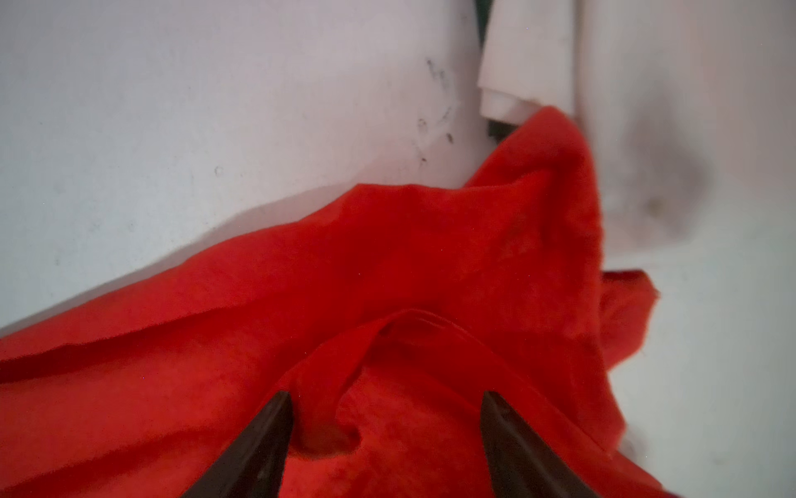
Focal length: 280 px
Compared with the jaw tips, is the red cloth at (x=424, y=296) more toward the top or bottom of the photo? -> top
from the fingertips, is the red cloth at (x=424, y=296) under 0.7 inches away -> no
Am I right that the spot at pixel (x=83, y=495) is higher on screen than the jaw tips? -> no
